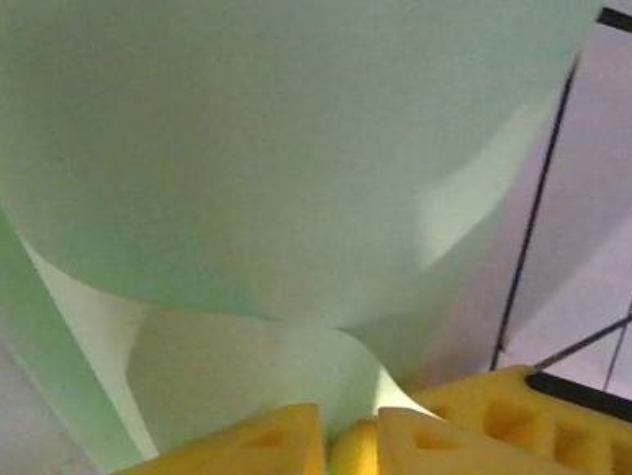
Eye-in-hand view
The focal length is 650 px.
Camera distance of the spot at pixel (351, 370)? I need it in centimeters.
11.6 centimeters.

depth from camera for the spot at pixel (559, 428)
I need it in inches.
5.0 inches.

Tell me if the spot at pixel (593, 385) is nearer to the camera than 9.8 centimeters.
No.

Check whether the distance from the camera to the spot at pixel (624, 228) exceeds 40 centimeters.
No.

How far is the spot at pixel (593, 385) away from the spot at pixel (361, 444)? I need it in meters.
0.162 meters.

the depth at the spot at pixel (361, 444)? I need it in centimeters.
11.0 centimeters.

